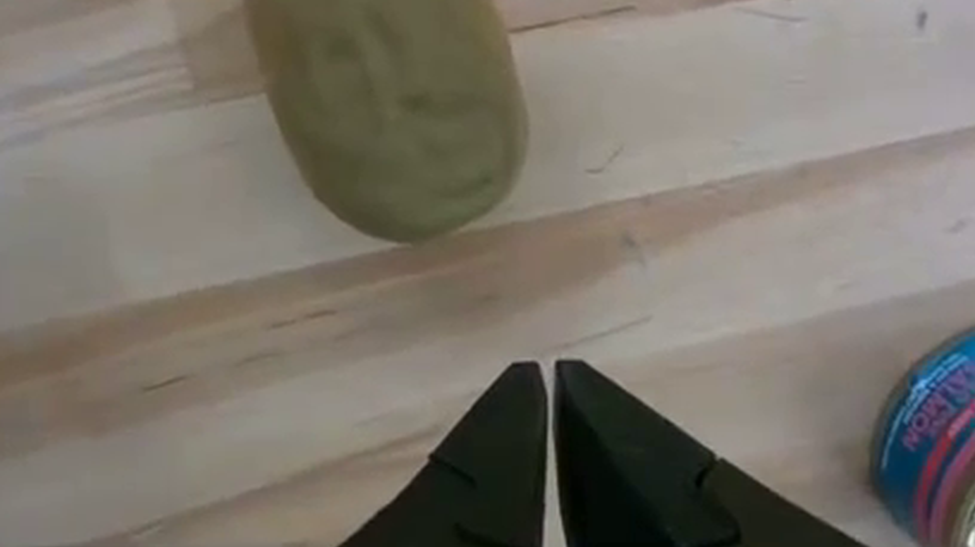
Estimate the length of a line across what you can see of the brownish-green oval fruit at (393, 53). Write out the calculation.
Real size: about 4.6 cm
Endpoints: (268, 100), (499, 14)
Size in pixels = sqrt((499 - 268)^2 + (100 - 14)^2) = 246 px
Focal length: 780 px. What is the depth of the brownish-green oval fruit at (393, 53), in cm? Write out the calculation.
Distance from the camera = focal length * real size / size in pixels = 780 * 4.6 / 246 = 14.6 cm
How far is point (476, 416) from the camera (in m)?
0.086
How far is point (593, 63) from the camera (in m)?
0.185
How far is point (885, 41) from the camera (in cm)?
19.2
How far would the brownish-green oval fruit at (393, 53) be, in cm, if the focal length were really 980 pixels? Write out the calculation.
Distance from the camera = focal length * real size / size in pixels = 980 * 4.6 / 246 = 18.3 cm
